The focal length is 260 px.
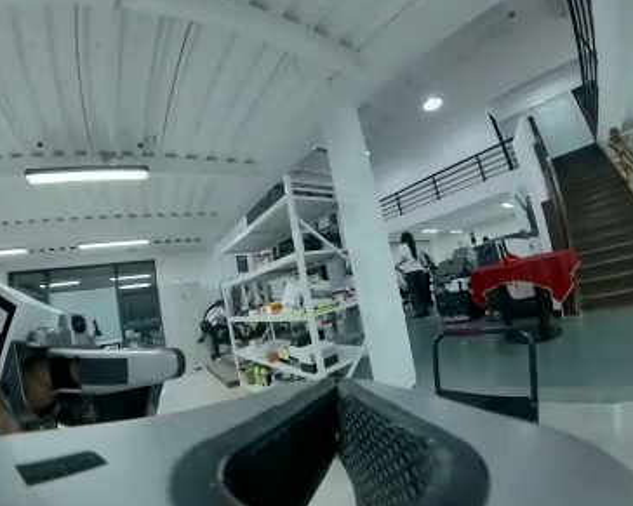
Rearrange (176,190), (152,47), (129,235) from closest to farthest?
(152,47), (176,190), (129,235)

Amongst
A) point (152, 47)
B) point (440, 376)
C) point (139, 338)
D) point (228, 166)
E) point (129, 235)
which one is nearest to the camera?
point (152, 47)

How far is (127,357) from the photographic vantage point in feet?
0.544

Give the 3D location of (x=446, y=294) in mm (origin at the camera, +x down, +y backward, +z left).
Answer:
(619, -3547, -1889)

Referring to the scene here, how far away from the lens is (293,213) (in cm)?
180.2

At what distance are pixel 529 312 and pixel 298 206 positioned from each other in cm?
291.3

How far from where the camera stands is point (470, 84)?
17.294 feet

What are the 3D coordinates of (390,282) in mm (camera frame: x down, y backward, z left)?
(222, -1889, -545)

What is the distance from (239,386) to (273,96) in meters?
3.651

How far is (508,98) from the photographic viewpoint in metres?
5.775

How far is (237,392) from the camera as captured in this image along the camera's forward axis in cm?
332.1

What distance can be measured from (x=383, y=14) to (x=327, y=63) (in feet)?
1.732

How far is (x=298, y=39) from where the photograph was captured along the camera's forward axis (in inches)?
55.63

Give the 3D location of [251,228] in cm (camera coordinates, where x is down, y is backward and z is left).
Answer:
(-22.1, -238.5, 59.8)

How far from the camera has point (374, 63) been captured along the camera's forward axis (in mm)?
1678

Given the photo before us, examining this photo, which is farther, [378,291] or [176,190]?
[176,190]

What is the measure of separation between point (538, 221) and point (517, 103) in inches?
255.81

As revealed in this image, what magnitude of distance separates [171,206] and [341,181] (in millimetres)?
3235

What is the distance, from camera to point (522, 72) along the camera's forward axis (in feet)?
14.394

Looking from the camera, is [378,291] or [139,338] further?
[139,338]

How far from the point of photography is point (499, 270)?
1893 millimetres

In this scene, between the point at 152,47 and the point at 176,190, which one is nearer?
the point at 152,47

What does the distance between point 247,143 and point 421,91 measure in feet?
17.210
